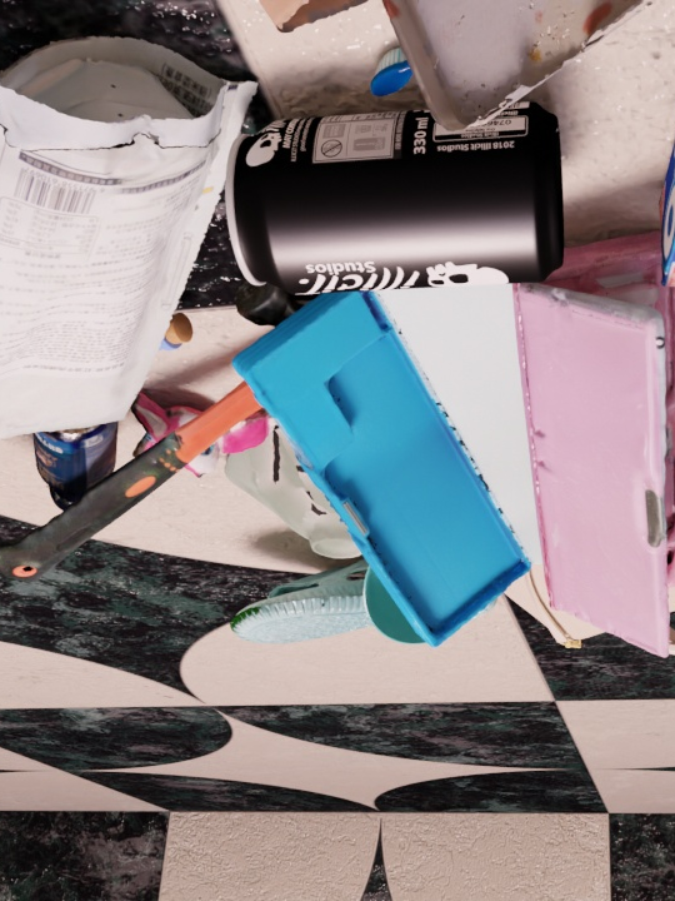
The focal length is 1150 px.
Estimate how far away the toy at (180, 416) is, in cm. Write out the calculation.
Edges: (132, 406), (272, 432)
True size across the line of sight ≈ 10.1 cm
Apparent size = sqrt((272 - 132)^2 + (432 - 406)^2) = 142 px
Distance = focal length * true size / apparent size = 1150 * 10.1 / 142 = 81.8 cm
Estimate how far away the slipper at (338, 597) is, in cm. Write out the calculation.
Edges: (230, 622), (409, 622)
True size across the line of sight ≈ 16.8 cm
Apparent size = 409 - 230 = 179 px
Distance = focal length * true size / apparent size = 1150 * 16.8 / 179 = 107.9 cm
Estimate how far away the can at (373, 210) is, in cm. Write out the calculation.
Edges: (226, 212), (563, 193)
True size across the line of sight ≈ 15.6 cm
Apparent size = sqrt((563 - 226)^2 + (212 - 193)^2) = 338 px
Distance = focal length * true size / apparent size = 1150 * 15.6 / 338 = 53.1 cm
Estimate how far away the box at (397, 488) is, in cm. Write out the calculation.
Edges: (292, 316), (484, 609)
True size across the line of sight ≈ 21.4 cm
Apparent size = sqrt((484 - 292)^2 + (609 - 316)^2) = 350 px
Distance = focal length * true size / apparent size = 1150 * 21.4 / 350 = 70.3 cm
